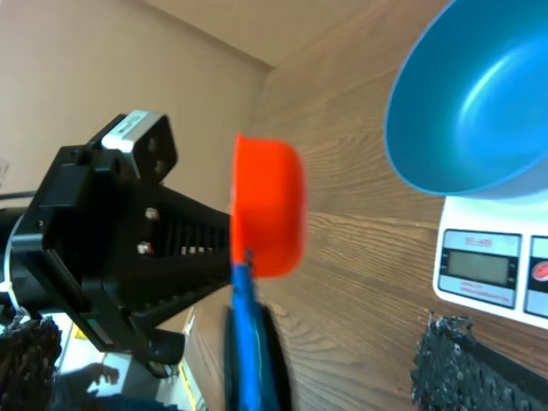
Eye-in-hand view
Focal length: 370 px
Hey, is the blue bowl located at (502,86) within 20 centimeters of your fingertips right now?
No
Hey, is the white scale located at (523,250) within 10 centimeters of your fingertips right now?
No
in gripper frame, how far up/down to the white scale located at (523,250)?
Down by 7.1 centimeters
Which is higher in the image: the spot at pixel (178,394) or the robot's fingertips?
The robot's fingertips
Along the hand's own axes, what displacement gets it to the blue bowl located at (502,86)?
Right by 21.0 centimeters, up by 3.4 centimeters, forward by 24.1 centimeters
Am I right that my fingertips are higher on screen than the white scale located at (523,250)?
No
